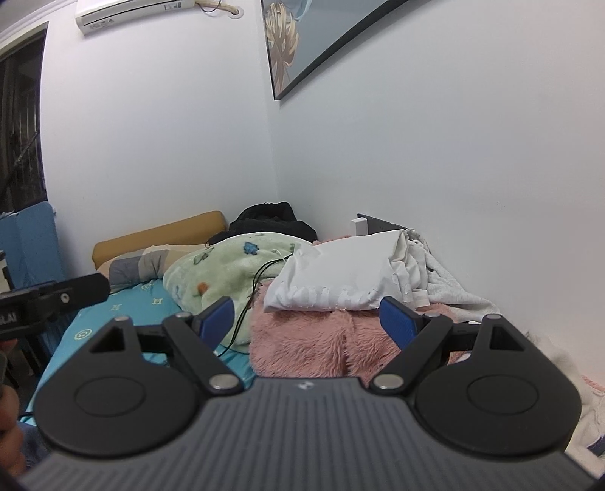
Am I right that the white garment @ 340,277 is closer to the camera than the surface at 286,82, or not? (yes/no)
Yes
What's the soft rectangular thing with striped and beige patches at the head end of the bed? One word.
Pillow
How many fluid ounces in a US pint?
16 US fluid ounces
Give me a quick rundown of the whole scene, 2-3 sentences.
A bedroom corner with plain pale walls and a bed heaped with bedding, clothes and a fluffy pink item. An air conditioner and a framed picture are partly visible up high. A black gripper with blue pads fills the foreground, and someone's fingers show at the left edge.
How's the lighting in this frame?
It's fairly even but a bit dim, with the pale walls looking greyish.
The surface at 302,308 and the surface at 258,11: which one is nearer to the camera?
The surface at 302,308 is in front.
